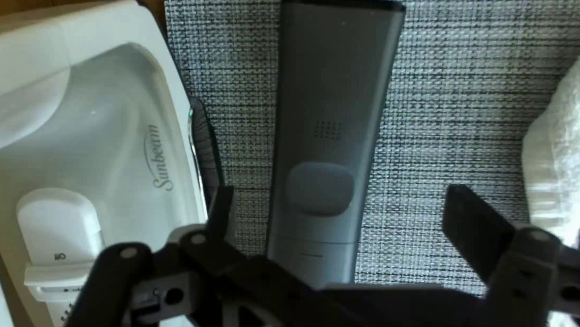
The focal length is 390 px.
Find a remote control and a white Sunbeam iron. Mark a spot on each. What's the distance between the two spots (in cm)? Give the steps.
Remote control: pixel (329, 99), depth ≈ 16.8 cm
White Sunbeam iron: pixel (149, 114), depth ≈ 16.5 cm
Gap across the image ≈ 7.7 cm
Depth gap = 16.8 − 16.5 = 0.3 cm
Distance = √(gap across the image² + depth gap²) = √(7.7² + 0.3²) = 7.7 cm
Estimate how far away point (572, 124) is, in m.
0.168
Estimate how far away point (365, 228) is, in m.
0.215
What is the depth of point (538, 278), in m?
0.089
